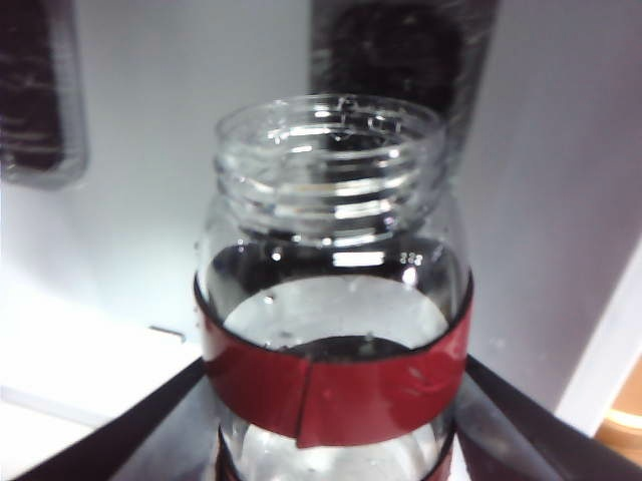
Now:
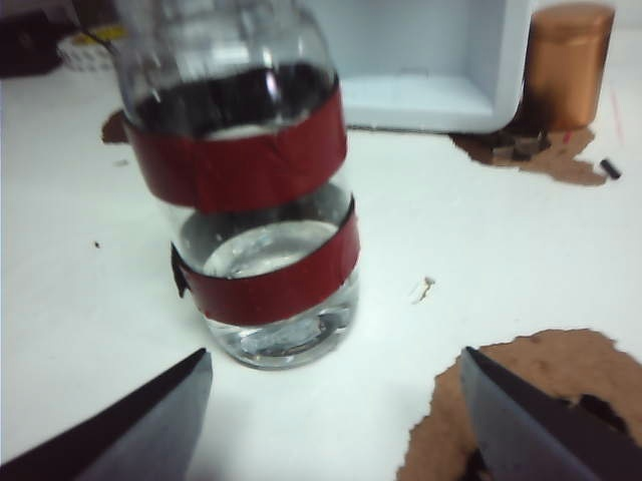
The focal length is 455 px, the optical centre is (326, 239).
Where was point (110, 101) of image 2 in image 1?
out of view
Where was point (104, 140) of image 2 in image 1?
out of view
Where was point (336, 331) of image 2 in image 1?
out of view
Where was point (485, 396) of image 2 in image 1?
on the gripper
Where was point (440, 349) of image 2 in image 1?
out of view
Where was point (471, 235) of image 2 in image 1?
out of view
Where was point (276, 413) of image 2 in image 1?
out of view
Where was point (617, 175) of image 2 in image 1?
out of view
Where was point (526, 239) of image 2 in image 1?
out of view
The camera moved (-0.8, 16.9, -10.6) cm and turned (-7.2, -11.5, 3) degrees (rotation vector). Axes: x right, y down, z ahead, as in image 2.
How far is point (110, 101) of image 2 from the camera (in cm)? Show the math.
In image 1: out of view, so can't triangulate
Depth ≈ 45.8 cm
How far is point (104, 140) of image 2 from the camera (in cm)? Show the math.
In image 1: out of view, so can't triangulate
Depth ≈ 37.6 cm
